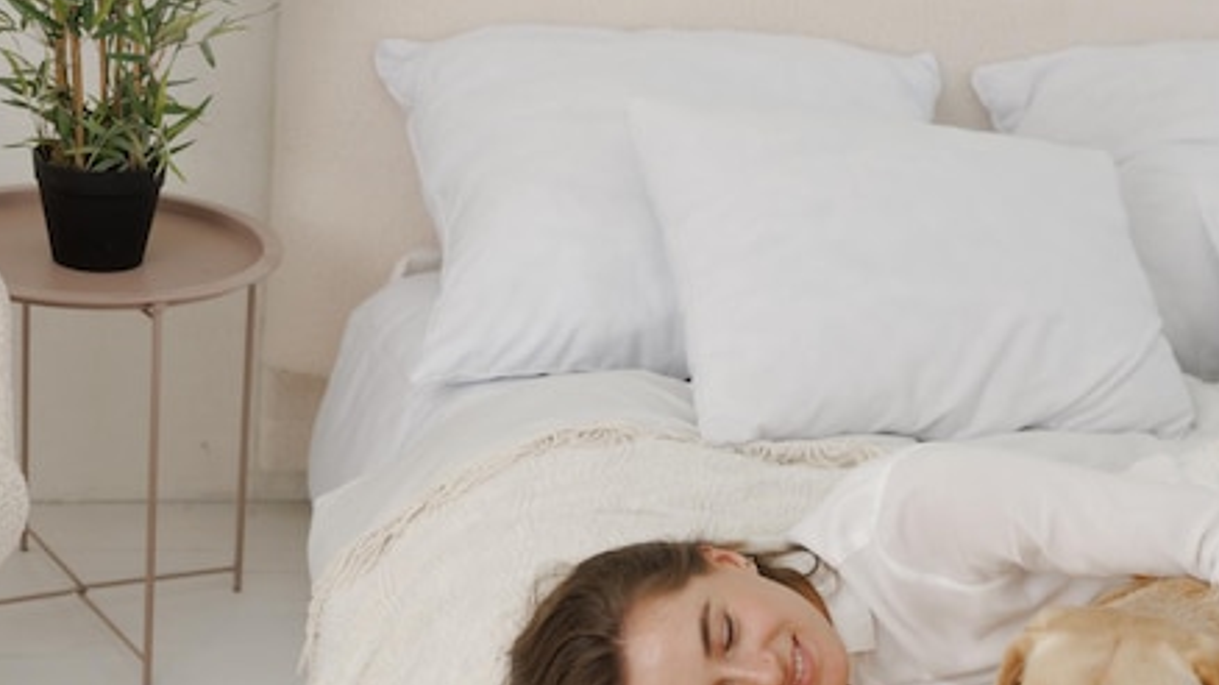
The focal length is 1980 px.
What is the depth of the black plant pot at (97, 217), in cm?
244.9
